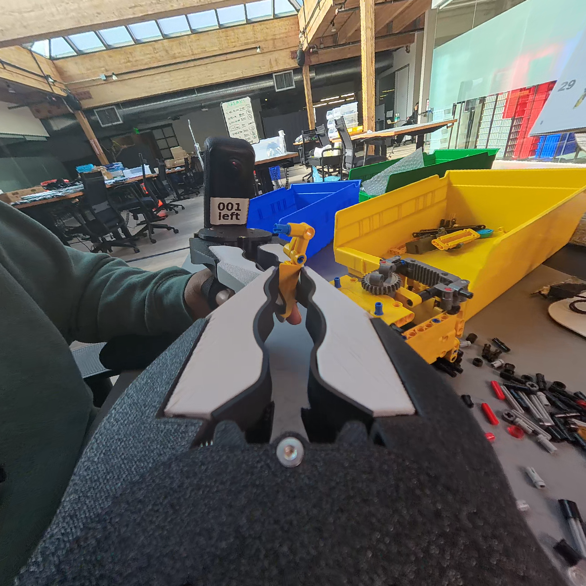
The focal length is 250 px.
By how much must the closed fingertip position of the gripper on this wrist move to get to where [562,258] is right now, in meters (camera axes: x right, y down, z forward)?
(0.376, -0.034, 0.190)

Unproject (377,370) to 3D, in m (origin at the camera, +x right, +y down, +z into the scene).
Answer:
(0.025, 0.023, 0.074)

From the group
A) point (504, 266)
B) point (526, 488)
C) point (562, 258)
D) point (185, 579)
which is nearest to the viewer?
point (185, 579)

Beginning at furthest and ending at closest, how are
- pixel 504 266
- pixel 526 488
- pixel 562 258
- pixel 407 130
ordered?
pixel 407 130 > pixel 562 258 > pixel 504 266 > pixel 526 488

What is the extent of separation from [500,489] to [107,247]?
4.196 meters

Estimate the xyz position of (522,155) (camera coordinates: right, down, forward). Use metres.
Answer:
(3.482, -2.077, 3.722)

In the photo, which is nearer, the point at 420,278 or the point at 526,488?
the point at 526,488

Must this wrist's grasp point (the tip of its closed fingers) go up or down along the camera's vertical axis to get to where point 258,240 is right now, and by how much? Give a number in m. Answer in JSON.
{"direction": "up", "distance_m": 0.036}

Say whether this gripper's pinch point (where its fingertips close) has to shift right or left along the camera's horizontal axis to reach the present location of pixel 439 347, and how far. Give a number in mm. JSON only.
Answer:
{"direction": "right", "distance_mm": 115}

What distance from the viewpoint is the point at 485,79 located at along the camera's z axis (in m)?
3.829

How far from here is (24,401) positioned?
199 millimetres

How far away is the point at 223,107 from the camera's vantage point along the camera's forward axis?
6.313 feet

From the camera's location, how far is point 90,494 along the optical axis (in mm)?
49

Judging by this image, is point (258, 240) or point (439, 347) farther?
point (258, 240)

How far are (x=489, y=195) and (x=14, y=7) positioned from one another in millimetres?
6079

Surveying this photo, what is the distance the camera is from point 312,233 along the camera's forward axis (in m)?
0.140

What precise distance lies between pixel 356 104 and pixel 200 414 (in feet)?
19.176

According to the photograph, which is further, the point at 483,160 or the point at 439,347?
the point at 483,160

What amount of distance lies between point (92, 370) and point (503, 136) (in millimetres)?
5683

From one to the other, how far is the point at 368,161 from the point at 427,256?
337.0 cm

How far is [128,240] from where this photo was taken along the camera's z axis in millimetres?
3469

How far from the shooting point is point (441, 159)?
0.729 metres

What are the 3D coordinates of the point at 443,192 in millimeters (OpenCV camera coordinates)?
(290, -195, 475)

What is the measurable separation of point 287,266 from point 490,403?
0.200m

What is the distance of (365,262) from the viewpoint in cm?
33.9

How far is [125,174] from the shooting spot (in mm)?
3898

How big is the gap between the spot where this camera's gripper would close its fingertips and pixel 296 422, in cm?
14.1
